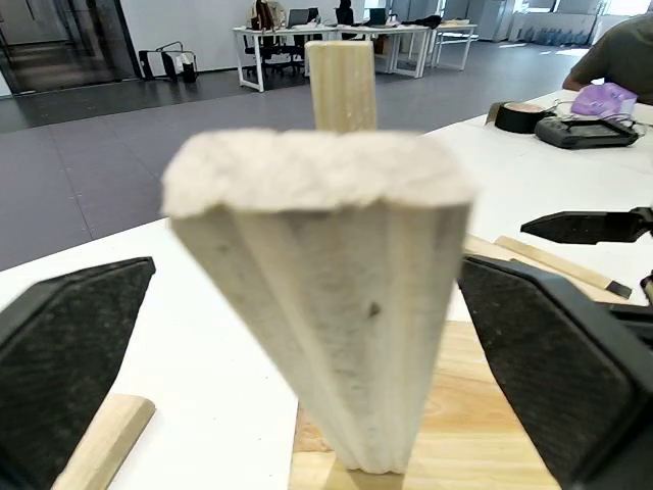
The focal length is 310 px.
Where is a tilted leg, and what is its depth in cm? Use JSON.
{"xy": [328, 306], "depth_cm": 6.3}
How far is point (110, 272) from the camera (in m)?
0.08
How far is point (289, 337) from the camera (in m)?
0.07
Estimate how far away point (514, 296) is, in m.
0.07
